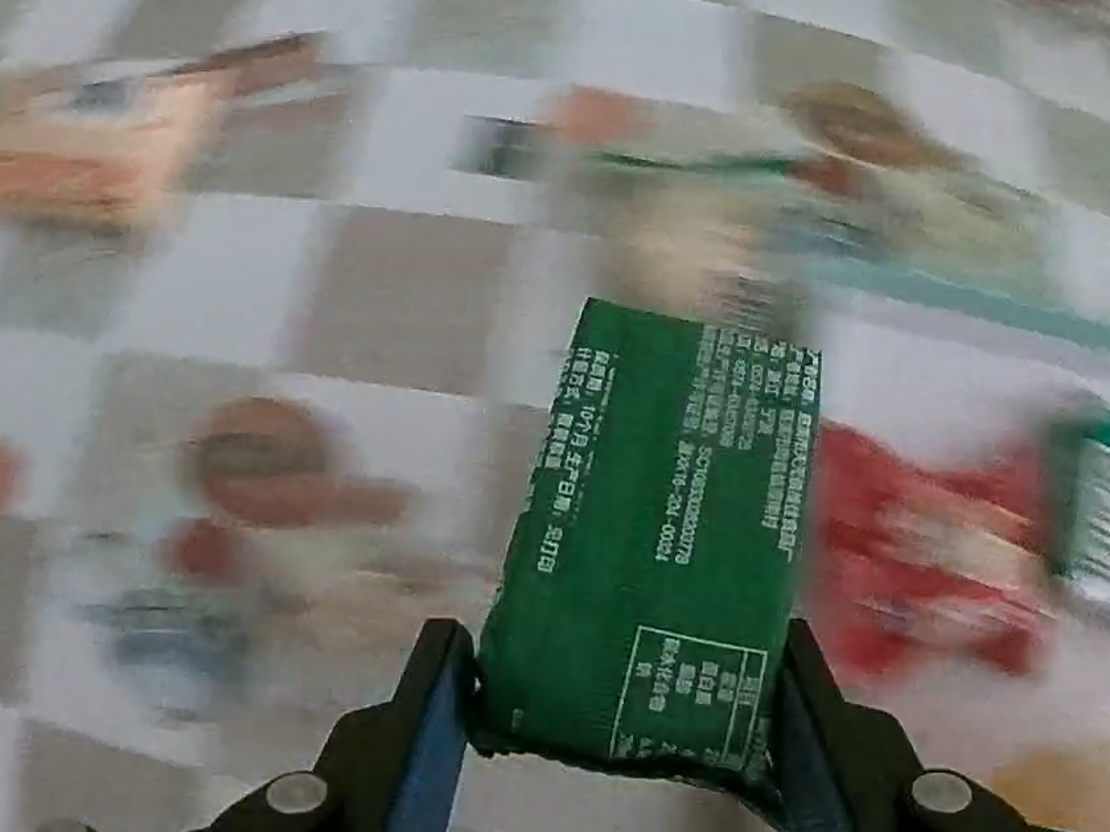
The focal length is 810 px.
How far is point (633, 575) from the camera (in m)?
0.114
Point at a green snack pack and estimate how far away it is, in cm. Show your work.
Pixel: (637, 625)
Endpoints: (616, 772), (700, 324)
Size in the image = sqrt((700 - 616)**2 + (772 - 324)**2) = 456 px
Actual size ~ 6.9 cm
Depth = focal length * actual size / size in the image = 810 * 6.9 / 456 = 12.3 cm
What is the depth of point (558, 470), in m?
0.121
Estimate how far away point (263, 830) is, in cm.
7.1
